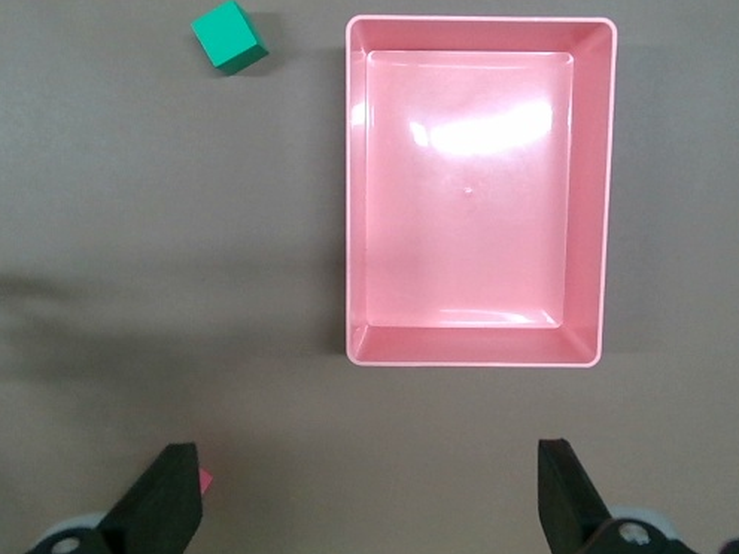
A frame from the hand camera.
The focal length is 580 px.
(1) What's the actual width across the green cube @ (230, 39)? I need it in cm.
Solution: The real width of the green cube @ (230, 39) is roughly 5.3 cm.
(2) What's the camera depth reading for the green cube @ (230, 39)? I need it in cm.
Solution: In camera coordinates, the green cube @ (230, 39) has a depth of 55.8 cm.
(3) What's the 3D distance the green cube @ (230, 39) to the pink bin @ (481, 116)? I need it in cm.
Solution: In the real scene, the green cube @ (230, 39) and the pink bin @ (481, 116) are separated by 26.5 cm, point to point.
